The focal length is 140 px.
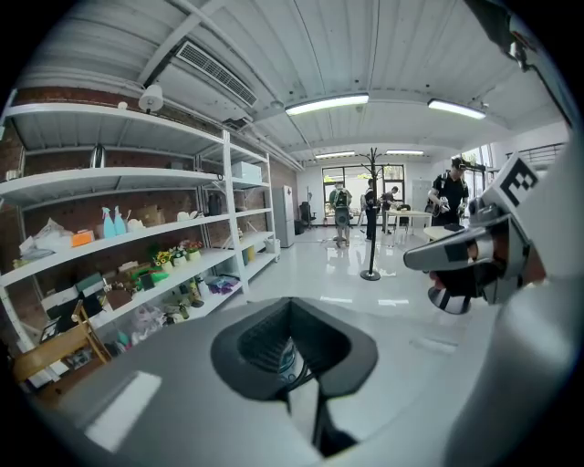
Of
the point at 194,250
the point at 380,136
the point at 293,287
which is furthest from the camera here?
the point at 380,136

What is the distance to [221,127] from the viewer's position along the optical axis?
1726 mm

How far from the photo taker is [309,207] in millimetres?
5678

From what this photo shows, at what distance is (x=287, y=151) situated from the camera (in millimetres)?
3801

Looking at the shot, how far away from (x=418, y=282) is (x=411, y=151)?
13.080 ft

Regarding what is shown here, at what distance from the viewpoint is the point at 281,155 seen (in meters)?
3.531

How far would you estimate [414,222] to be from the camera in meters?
4.250

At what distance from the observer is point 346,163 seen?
5.063 m

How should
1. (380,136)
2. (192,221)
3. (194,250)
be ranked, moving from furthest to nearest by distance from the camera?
1. (380,136)
2. (194,250)
3. (192,221)

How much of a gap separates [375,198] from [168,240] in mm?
2489

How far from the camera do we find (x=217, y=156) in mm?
1639

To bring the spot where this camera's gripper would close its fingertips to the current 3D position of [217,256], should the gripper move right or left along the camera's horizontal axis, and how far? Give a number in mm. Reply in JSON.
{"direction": "left", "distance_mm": 770}

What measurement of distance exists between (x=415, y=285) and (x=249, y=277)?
214.9 cm

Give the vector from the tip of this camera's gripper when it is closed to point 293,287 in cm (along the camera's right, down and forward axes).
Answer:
(0.4, 61.8, 158.9)

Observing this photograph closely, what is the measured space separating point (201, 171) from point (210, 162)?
0.295 metres

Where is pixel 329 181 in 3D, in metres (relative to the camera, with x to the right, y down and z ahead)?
(1.541, -2.238, 5.363)

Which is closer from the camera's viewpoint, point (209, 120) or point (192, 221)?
point (192, 221)

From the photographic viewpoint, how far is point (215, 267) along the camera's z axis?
181.7 cm

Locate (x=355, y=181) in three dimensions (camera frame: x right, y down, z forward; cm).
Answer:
(254.8, -220.2, 510.1)

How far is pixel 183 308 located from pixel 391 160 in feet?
23.344

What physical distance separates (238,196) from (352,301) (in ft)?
7.840

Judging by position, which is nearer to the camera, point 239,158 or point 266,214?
point 239,158

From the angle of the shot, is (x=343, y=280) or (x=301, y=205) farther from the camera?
(x=301, y=205)

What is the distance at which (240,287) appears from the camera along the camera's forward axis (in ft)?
5.654

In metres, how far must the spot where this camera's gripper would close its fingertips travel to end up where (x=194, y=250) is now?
1.497

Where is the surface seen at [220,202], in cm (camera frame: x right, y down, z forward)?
(-72.4, -33.6, 127.8)

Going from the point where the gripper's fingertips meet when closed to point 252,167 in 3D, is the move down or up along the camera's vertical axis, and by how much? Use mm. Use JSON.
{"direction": "up", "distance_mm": 1021}
